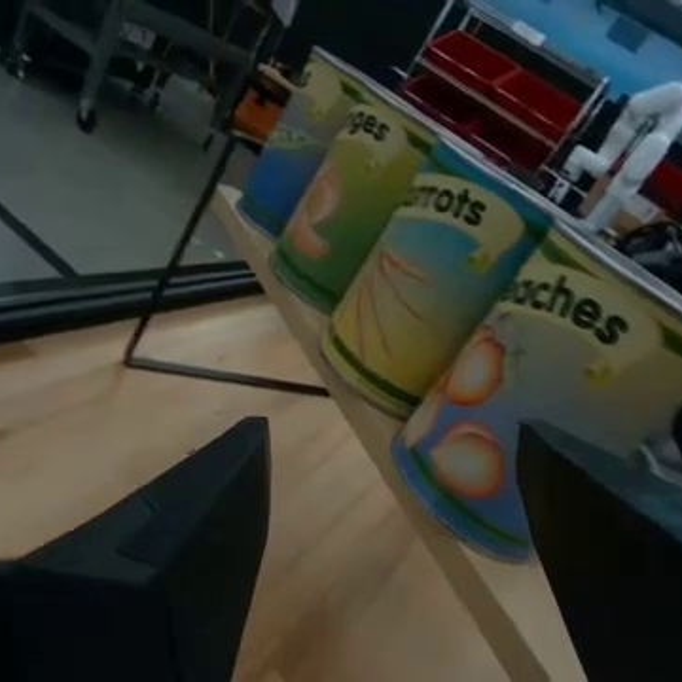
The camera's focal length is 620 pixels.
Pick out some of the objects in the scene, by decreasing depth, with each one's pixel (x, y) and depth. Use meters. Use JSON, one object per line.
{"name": "red storage bin", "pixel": [438, 99], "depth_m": 3.494}
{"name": "red storage bin", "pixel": [497, 137], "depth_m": 3.451}
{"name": "red storage bin", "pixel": [470, 61], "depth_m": 3.414}
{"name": "red storage bin", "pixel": [527, 97], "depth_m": 3.355}
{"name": "gray cart", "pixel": [141, 31], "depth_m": 3.268}
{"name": "black metal bookend", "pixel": [131, 358], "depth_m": 0.440}
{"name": "food can", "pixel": [321, 107], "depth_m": 0.327}
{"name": "food can", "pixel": [368, 171], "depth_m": 0.277}
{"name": "food can", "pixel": [463, 230], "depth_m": 0.221}
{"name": "wooden shelf board", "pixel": [514, 607], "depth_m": 0.191}

